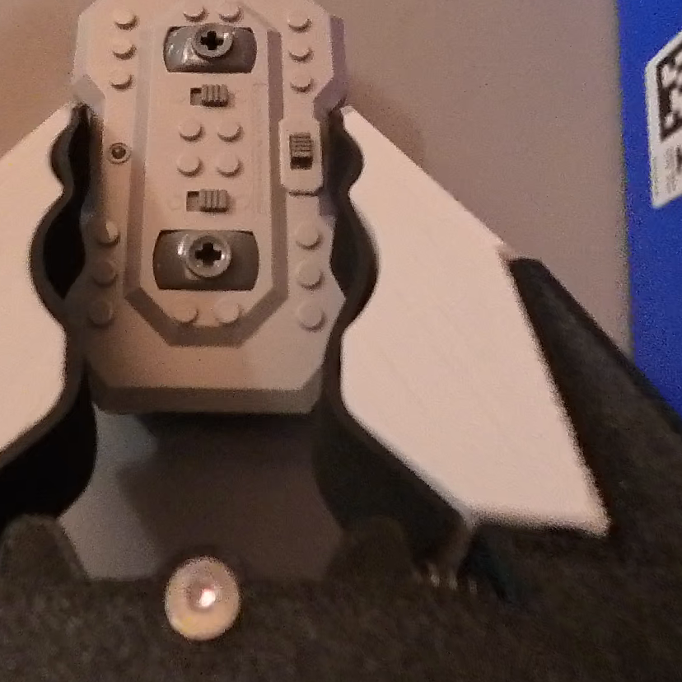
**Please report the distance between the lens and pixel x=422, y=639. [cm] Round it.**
Pixel x=422, y=639 sits about 6 centimetres away.

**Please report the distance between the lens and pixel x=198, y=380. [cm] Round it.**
Pixel x=198, y=380 sits about 12 centimetres away.

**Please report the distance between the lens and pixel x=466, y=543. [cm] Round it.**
Pixel x=466, y=543 sits about 7 centimetres away.

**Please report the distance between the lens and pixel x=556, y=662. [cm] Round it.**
Pixel x=556, y=662 sits about 6 centimetres away.

